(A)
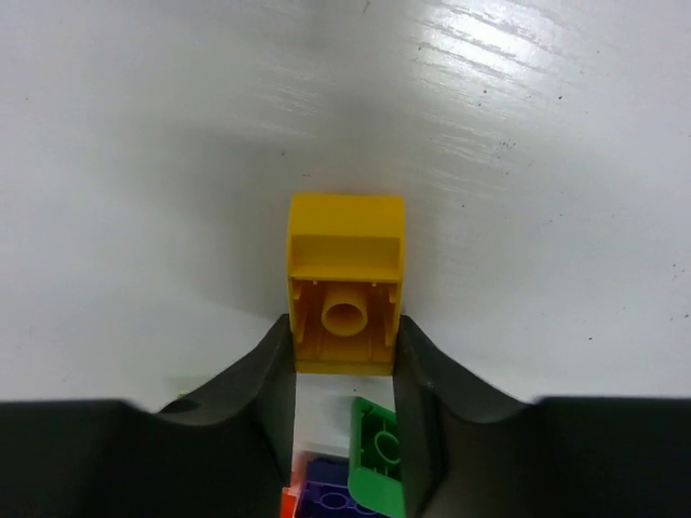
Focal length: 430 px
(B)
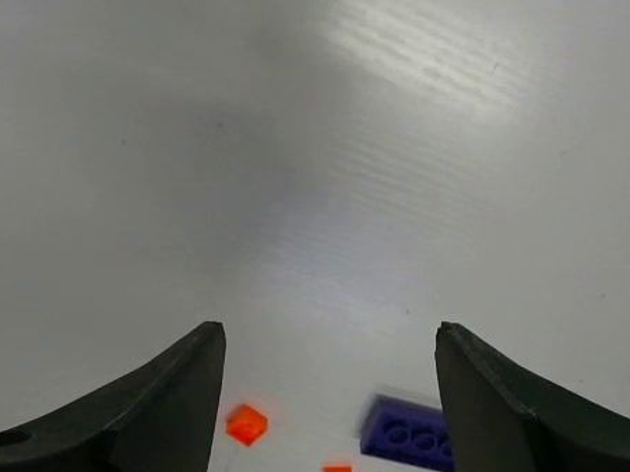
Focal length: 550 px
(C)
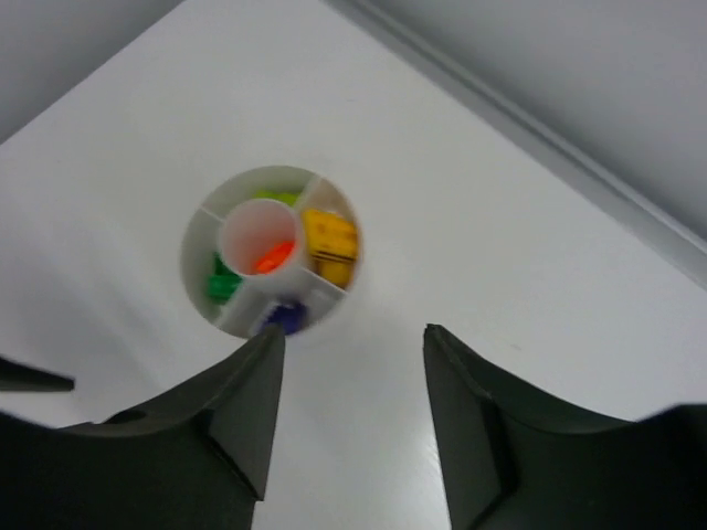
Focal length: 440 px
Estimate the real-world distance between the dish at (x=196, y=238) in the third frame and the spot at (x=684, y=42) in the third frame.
approx. 15.7 inches

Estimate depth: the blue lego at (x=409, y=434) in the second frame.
approx. 11.3 inches

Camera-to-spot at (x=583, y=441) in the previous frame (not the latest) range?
approx. 2.6 inches

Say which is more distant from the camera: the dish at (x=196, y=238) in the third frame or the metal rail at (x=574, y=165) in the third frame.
the metal rail

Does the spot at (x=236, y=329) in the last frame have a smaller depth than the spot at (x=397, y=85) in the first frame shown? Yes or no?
no

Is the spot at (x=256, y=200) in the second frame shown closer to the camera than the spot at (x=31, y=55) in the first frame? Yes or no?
no

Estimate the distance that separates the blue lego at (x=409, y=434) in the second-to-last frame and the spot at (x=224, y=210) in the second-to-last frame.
approx. 6.0 inches

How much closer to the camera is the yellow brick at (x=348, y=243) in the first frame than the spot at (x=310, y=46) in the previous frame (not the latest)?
4.4 inches

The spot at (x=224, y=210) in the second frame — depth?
approx. 9.8 inches

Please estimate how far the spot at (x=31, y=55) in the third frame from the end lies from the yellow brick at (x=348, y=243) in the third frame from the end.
approx. 3.7 inches

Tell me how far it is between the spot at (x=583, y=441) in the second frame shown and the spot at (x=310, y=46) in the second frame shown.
approx. 7.5 inches

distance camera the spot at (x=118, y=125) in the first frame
approx. 4.6 inches

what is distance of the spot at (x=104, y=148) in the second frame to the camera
approx. 9.3 inches

